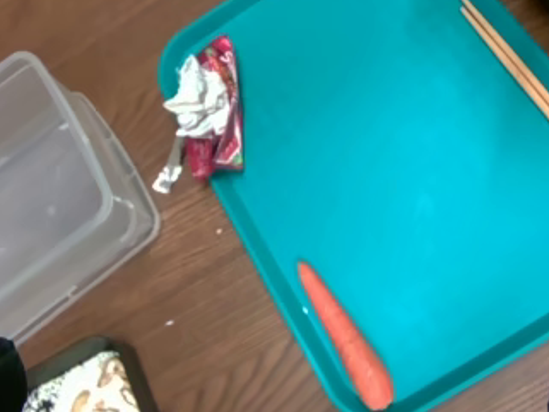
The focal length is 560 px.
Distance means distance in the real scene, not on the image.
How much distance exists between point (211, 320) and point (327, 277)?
0.364 feet

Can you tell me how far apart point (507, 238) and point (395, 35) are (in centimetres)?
20.8

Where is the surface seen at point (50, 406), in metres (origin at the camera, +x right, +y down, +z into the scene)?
(-0.202, 0.180, 0.517)

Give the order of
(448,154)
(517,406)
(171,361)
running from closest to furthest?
(517,406)
(448,154)
(171,361)

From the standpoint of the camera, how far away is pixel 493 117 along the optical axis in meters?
0.468

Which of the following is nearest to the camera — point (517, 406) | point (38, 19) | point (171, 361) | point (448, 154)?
point (517, 406)

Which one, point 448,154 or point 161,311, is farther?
point 161,311

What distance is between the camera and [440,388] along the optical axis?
429mm

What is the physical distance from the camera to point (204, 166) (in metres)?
0.500

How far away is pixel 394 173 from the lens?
1.576 ft

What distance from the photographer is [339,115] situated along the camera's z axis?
0.503 metres

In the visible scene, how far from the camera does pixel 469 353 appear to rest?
437 millimetres

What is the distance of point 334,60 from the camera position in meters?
0.516

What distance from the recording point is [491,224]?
451 millimetres

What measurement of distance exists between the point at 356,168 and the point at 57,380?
333 mm

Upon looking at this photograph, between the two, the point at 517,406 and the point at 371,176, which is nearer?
the point at 517,406

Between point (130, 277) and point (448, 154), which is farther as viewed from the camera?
point (130, 277)

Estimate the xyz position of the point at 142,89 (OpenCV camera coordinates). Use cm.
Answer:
(-13.4, -12.0, 56.7)

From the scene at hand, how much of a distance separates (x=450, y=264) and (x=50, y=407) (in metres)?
0.377

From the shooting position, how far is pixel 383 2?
1.687ft

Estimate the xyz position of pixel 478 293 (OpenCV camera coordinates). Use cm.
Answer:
(16.3, 6.9, 44.4)

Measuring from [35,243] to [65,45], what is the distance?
219mm

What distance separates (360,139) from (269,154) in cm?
8.5
